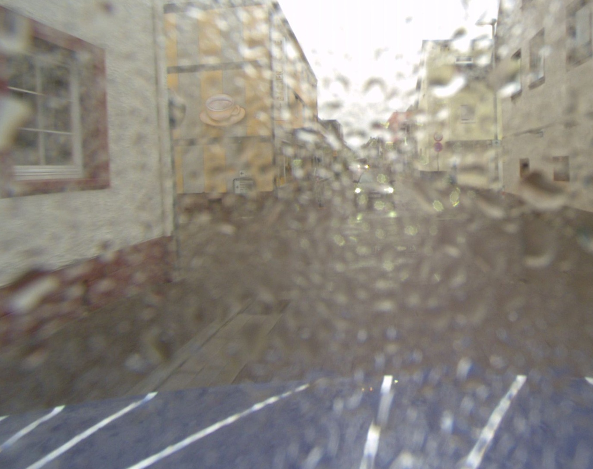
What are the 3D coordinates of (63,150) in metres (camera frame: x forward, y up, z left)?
(4.88, 0.94, 2.42)

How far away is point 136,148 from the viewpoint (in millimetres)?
5714

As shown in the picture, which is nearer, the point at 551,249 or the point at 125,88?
the point at 125,88

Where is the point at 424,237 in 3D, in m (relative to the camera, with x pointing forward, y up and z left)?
(9.45, -0.09, -3.20)

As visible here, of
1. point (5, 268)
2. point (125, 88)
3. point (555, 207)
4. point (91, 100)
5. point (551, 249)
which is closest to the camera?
point (5, 268)

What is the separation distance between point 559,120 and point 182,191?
636 inches

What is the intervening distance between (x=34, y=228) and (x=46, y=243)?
0.63 ft

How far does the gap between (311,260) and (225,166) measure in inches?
456

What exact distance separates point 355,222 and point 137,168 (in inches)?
311

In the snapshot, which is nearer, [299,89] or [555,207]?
[555,207]

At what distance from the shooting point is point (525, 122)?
995cm

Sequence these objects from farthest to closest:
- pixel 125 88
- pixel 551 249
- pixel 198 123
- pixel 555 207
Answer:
1. pixel 198 123
2. pixel 555 207
3. pixel 551 249
4. pixel 125 88

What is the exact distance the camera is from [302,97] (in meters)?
26.6

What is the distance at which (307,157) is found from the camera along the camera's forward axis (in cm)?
3039

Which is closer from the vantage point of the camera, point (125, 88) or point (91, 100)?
point (91, 100)

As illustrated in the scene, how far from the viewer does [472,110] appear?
25644mm

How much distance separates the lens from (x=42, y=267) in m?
4.44

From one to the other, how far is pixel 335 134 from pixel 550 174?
56.7 m

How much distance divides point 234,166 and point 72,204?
13.9 m

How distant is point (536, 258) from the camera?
643cm

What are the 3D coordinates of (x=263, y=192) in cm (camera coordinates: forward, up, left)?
(1827, 188, 129)

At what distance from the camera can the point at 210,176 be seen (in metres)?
19.0

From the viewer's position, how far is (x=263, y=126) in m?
17.7
